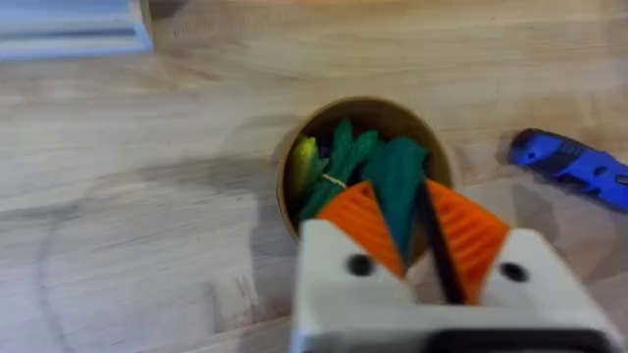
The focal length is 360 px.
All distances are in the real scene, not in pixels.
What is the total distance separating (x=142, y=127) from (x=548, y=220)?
45.2cm

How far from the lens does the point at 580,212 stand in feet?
1.414

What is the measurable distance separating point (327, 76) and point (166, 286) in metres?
0.257

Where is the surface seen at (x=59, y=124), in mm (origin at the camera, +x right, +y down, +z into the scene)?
(-221, -49, 313)

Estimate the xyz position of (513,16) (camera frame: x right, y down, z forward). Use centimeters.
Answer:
(25.2, -20.4, 44.4)

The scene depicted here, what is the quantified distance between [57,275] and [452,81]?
0.437 m

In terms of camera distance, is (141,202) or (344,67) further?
(344,67)

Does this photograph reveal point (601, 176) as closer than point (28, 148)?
No

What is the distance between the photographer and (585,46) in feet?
1.521

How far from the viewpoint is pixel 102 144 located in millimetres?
319

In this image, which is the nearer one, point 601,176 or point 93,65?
point 93,65

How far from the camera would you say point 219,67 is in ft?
1.154

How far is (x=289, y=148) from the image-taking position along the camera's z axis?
26.3 centimetres

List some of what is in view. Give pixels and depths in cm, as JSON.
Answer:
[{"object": "vegetable", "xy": [398, 186], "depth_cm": 28.2}, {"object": "bucket", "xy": [365, 161], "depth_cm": 29.3}]

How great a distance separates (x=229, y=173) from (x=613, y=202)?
17.10 inches

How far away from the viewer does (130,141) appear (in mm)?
325

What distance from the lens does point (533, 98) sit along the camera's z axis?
1.426ft

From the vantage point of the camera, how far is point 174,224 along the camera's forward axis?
0.325 metres
